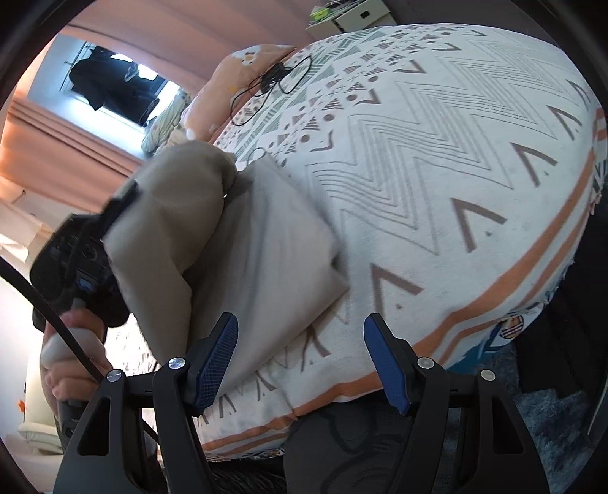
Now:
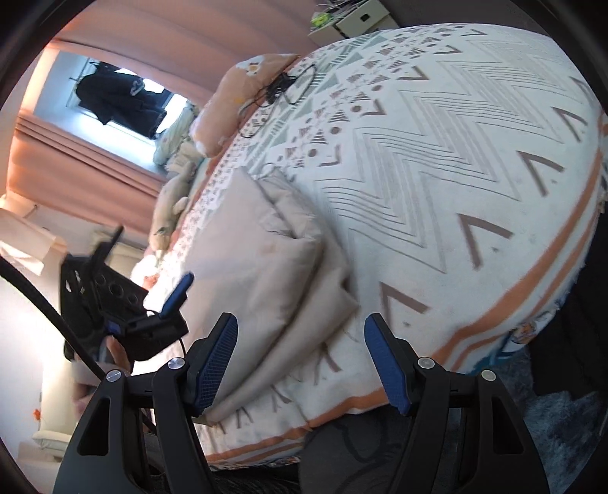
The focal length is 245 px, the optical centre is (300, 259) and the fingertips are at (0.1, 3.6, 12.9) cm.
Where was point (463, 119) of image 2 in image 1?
[458, 111]
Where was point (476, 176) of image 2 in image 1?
[470, 163]
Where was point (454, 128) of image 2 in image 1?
[449, 119]
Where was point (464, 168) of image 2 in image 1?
[458, 156]
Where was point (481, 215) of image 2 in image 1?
[475, 200]
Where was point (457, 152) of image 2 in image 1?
[452, 141]
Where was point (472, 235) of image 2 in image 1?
[465, 219]
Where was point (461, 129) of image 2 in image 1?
[456, 120]
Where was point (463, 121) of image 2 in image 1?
[458, 112]
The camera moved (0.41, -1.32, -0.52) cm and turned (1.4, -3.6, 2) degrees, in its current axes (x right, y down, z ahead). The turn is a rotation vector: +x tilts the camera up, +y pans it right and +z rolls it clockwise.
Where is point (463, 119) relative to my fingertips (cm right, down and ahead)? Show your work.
Same point in image 1: (458, 111)
Lens distortion: too large to triangulate
Estimated depth ≈ 18.0 cm
Right of the camera ≈ 16.7 cm
Down from the camera ≈ -14.4 cm
Offset = (right, down, depth) − fingertips = (16.7, -14.4, 18.0) − (0.1, 3.6, 12.9) = (16.6, -18.0, 5.1) cm
Between the fingers? no
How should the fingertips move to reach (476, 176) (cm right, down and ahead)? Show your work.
Same point in image 1: (470, 163)
Lens distortion: too large to triangulate
Estimated depth ≈ 15.7 cm
Right of the camera ≈ 14.7 cm
Down from the camera ≈ -7.0 cm
Offset = (right, down, depth) − fingertips = (14.7, -7.0, 15.7) − (0.1, 3.6, 12.9) = (14.6, -10.6, 2.8) cm
Between the fingers? no
